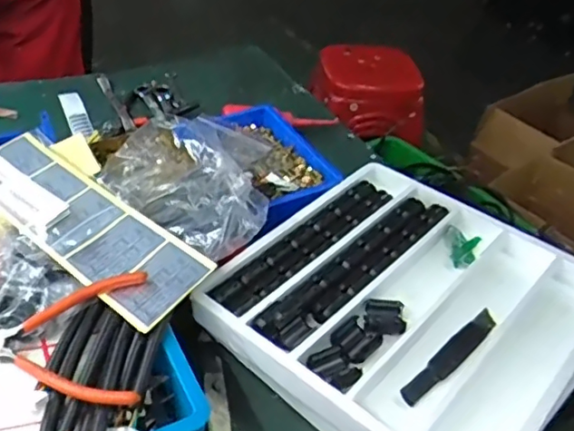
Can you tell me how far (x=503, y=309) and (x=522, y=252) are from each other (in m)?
0.076

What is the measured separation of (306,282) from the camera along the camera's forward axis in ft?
1.762

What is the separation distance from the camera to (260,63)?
990 mm

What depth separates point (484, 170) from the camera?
223.8 centimetres

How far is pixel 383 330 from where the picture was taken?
0.513 meters

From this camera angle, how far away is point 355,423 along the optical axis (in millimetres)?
431

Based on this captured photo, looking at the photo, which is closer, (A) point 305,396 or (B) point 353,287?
(A) point 305,396

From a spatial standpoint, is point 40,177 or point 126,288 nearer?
point 126,288

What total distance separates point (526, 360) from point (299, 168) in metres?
0.334

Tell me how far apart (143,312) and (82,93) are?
0.550 metres

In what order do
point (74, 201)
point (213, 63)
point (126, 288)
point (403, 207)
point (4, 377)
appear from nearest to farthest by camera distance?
point (4, 377), point (126, 288), point (74, 201), point (403, 207), point (213, 63)

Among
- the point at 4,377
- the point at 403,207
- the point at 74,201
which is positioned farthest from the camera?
the point at 403,207

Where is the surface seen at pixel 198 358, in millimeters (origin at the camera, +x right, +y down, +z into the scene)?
(-87, 140, 553)

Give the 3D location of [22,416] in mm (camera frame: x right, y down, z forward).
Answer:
(-189, 143, 396)

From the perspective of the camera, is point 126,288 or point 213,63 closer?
point 126,288

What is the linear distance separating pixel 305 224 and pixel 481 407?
11.33 inches

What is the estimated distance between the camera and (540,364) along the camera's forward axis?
2.053ft

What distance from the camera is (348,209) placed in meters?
0.633

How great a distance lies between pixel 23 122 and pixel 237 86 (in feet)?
1.071

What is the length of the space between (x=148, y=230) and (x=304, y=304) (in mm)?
157

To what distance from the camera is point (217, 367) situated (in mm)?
541

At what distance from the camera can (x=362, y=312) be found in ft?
1.732

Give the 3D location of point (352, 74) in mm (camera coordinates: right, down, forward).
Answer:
(185, -400, 1653)
